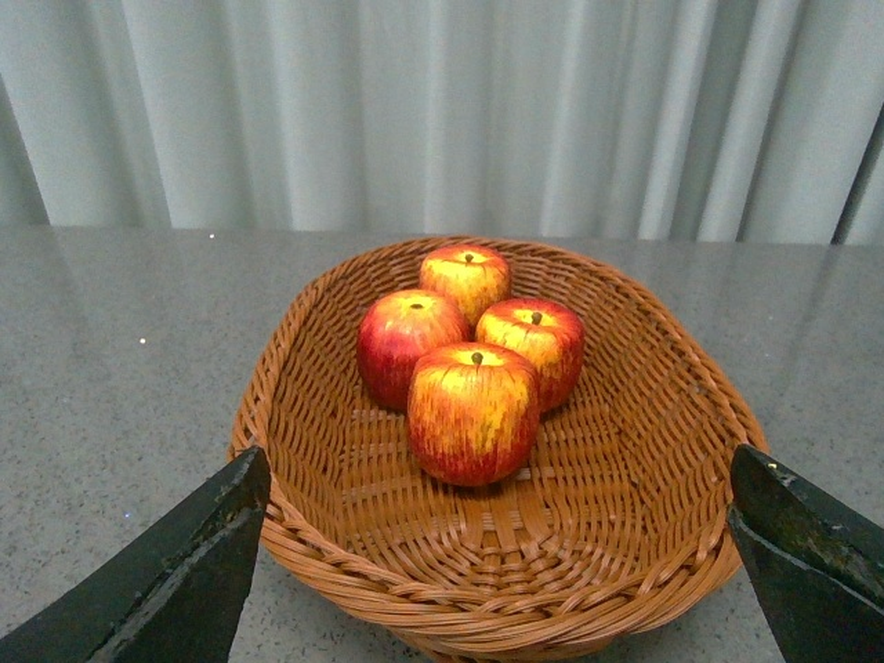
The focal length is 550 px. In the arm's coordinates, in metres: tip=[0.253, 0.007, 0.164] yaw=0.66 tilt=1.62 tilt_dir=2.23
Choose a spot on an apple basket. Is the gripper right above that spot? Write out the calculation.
Apple basket: at (584, 551)
Going straight down, the gripper lands: below the image
Gap right in the image ≈ 0.060 m
Gap up in the image ≈ 0.097 m
Image right, in the arm's axes = (cos(yaw), sin(yaw)) = (cos(0.66), sin(0.66)) = (0.790, 0.613)
Image up, in the arm's axes = (-sin(yaw), cos(yaw)) = (-0.613, 0.790)
Move = gap right × image right + gap up × image up = 0.060 × (0.790, 0.613) + 0.097 × (-0.613, 0.790) = (-0.012, 0.113) m
New position = tip + move = (0.253, 0.007) + (-0.012, 0.113) = (0.241, 0.120) m
Length of the move = √((-0.012)² + 0.113²) = 0.114 m
Lined up (within 0.02 m)? 0.114 ≥ 0.02, so no
